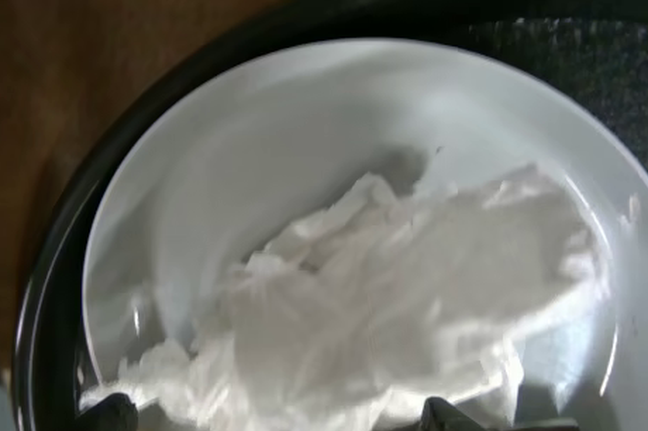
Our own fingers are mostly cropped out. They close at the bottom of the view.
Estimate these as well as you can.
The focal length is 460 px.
From the fingertips, the distance to the round black tray at <617, 62> comes to 0.131 meters.
